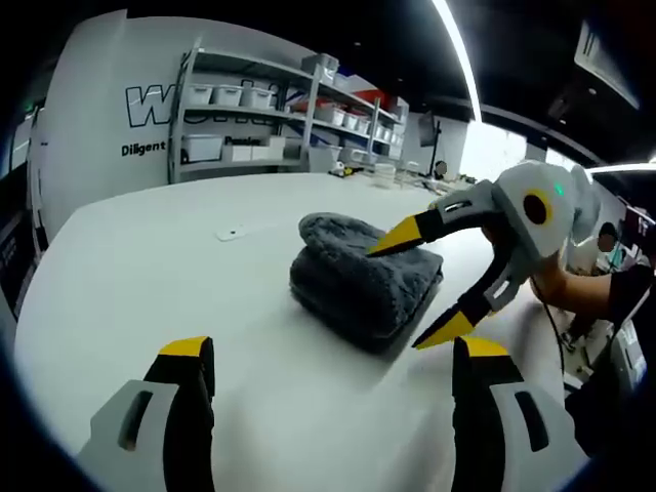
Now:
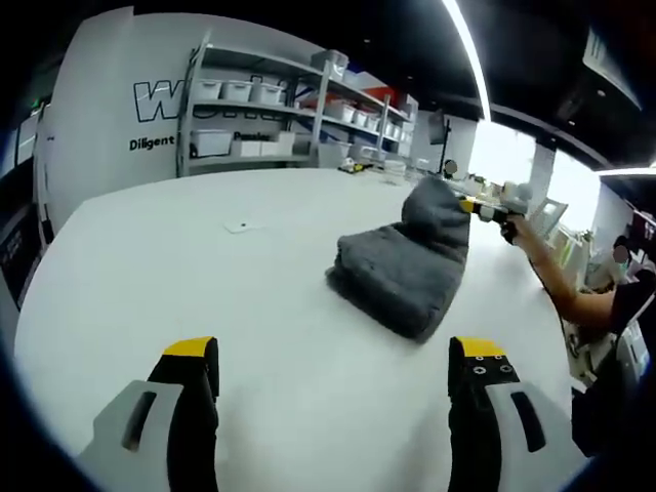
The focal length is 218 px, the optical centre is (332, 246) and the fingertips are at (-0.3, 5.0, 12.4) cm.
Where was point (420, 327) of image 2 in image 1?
[400, 330]
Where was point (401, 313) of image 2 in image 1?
[380, 316]
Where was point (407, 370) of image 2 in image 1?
[395, 375]
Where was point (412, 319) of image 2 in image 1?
[391, 322]
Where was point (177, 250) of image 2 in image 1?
[169, 258]
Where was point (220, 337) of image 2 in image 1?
[213, 342]
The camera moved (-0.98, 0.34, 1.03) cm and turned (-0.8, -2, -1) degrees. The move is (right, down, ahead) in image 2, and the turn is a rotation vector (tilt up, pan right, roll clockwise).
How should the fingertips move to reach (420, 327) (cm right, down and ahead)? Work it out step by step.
In image 1: (400, 330)
Lens distortion: too large to triangulate
Estimated depth ≈ 18.4 cm
Right of the camera ≈ 8.3 cm
Down from the camera ≈ 7.7 cm
Offset = (right, down, depth) - fingertips = (8.3, 7.7, 18.4) - (-0.3, 5.0, 12.4) = (8.6, 2.7, 6.0) cm
If I closed now, would that point be between the fingertips? no
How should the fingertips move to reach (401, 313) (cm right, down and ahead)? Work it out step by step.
In image 1: (380, 316)
Lens distortion: too large to triangulate
Estimated depth ≈ 20.0 cm
Right of the camera ≈ 6.8 cm
Down from the camera ≈ 6.6 cm
Offset = (right, down, depth) - fingertips = (6.8, 6.6, 20.0) - (-0.3, 5.0, 12.4) = (7.1, 1.6, 7.6) cm
If I closed now, would that point be between the fingertips? no
